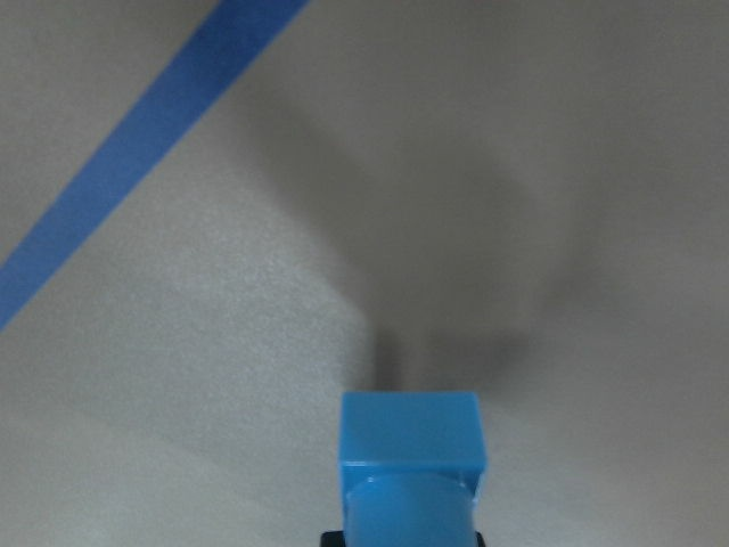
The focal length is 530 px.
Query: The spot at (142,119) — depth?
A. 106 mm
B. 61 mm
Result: A
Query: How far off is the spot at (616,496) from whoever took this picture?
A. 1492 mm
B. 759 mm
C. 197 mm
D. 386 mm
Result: C
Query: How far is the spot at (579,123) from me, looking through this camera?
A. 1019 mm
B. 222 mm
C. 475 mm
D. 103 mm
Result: D
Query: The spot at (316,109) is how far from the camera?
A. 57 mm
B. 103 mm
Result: B
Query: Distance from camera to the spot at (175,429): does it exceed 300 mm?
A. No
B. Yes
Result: A
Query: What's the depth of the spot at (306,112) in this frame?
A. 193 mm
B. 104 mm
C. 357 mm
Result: B
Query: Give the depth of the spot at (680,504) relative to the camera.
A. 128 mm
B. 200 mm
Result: B
